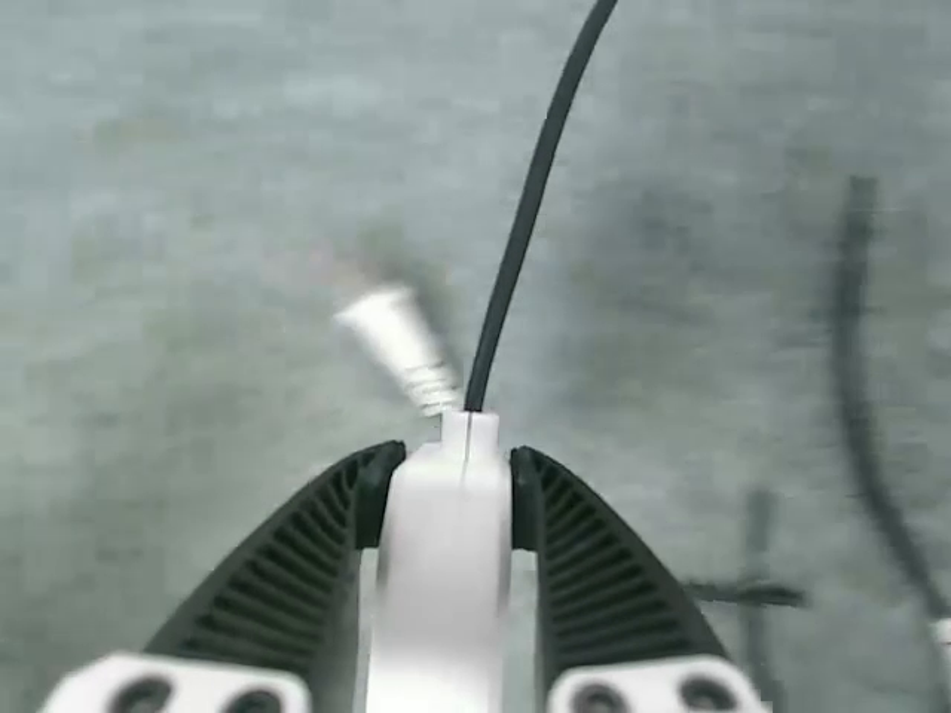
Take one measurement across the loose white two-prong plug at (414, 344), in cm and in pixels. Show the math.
Actual size ≈ 1.9 cm
Opposite edges: (386, 370), (431, 329)
Size in the image = √((431 − 386)² + (370 − 329)²) = 61 px
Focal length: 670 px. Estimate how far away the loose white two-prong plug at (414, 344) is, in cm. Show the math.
Depth = focal length × actual size ÷ size in the image = 670 × 1.9 ÷ 61 = 20.9 cm
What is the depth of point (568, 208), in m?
0.194
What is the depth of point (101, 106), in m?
0.200
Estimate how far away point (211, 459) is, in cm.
21.3
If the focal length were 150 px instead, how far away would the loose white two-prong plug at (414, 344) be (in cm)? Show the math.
Depth = focal length × actual size ÷ size in the image = 150 × 1.9 ÷ 61 = 4.7 cm
